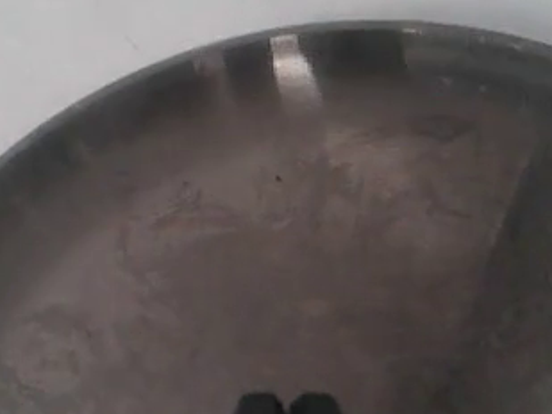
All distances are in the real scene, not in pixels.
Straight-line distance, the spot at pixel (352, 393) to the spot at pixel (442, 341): 25 mm.
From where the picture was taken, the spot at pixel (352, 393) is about 209 mm away.
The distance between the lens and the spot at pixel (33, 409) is 209 mm.
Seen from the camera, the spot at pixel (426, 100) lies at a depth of 238 mm.
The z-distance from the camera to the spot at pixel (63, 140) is 230 mm.
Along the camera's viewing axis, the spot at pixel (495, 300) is 218 mm out.
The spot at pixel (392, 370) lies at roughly 211 mm from the camera.
